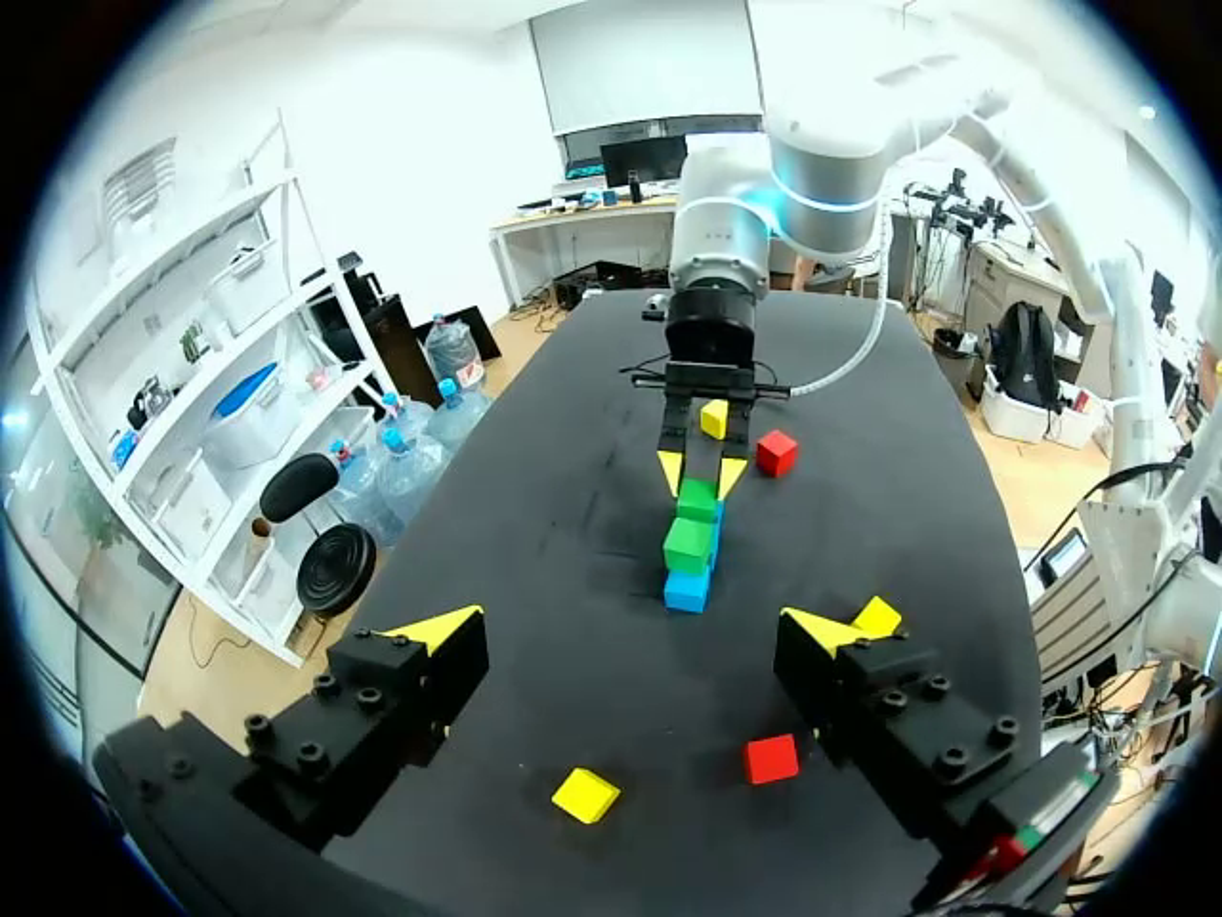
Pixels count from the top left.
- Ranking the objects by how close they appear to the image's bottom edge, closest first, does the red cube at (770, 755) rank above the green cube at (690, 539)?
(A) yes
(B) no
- A
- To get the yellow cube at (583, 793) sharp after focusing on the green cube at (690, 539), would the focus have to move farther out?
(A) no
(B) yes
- A
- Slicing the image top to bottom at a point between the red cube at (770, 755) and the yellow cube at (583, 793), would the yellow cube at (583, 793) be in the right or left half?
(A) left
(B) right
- A
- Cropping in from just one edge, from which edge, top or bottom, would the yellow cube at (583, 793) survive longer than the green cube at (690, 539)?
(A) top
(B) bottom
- A
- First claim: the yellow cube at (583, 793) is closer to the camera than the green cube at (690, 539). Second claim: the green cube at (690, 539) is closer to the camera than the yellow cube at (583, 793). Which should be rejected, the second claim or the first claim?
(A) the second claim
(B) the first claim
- A
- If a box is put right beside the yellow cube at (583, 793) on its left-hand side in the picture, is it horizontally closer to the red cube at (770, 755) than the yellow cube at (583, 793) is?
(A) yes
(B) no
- B
